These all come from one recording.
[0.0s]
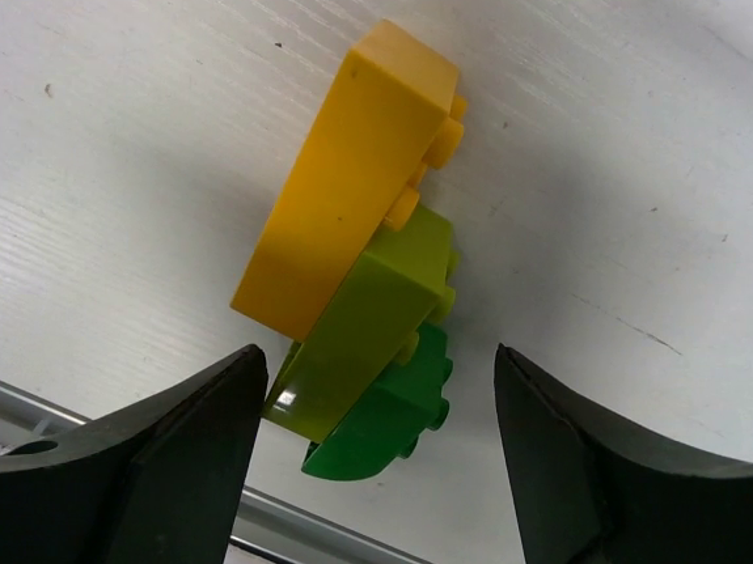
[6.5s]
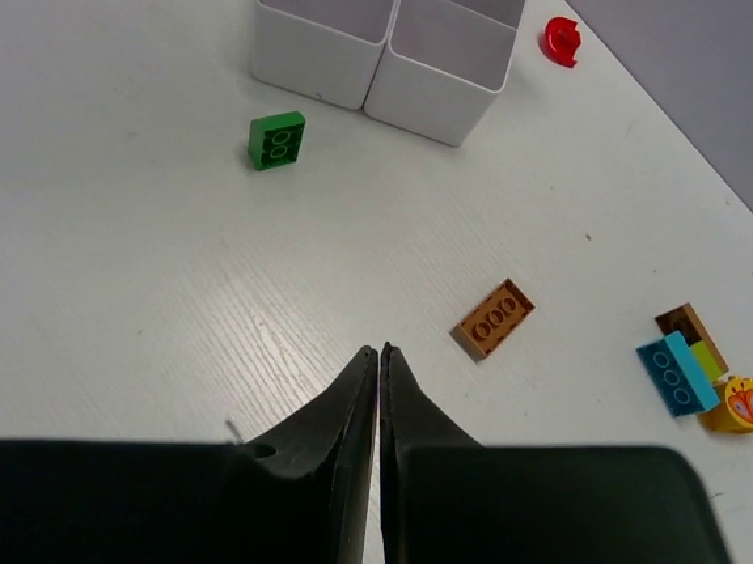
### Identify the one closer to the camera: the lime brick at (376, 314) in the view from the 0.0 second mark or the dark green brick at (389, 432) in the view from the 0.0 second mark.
That would be the lime brick.

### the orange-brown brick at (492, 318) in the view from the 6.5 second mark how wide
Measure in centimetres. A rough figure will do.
3 centimeters or so.

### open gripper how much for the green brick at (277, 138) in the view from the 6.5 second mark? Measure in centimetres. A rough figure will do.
4 centimeters, roughly.

